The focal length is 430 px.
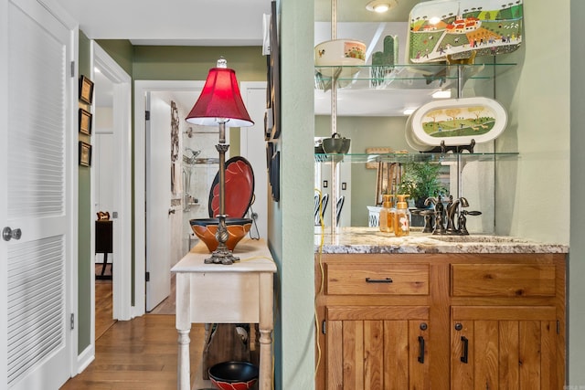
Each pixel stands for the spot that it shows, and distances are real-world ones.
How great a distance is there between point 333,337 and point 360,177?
844 millimetres

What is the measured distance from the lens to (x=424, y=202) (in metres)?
2.28

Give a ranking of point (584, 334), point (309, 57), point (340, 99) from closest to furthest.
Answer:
1. point (584, 334)
2. point (309, 57)
3. point (340, 99)

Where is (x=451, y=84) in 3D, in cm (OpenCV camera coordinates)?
(84, -59, 229)

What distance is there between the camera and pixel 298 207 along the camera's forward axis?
5.47ft

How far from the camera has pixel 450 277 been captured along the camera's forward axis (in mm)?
1808

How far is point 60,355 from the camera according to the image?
2.49m

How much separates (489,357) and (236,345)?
48.0 inches

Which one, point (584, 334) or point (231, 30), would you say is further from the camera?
point (231, 30)

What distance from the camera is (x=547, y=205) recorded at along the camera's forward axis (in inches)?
76.3

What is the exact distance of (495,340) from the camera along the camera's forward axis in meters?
1.81

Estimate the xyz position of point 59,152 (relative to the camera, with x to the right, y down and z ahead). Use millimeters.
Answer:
(-1332, -246, 2480)

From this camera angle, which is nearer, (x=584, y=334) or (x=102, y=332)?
(x=584, y=334)

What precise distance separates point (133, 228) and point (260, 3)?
2377mm

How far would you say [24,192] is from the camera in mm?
2098

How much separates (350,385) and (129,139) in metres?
2.93

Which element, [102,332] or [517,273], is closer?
[517,273]

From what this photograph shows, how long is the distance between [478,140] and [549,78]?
1.34ft

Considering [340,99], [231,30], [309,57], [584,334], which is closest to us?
[584,334]

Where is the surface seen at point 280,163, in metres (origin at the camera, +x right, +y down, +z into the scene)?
(-0.05, -0.13, 1.77)

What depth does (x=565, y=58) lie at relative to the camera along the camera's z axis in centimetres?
183

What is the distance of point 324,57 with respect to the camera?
2.07m

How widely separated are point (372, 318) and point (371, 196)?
709mm
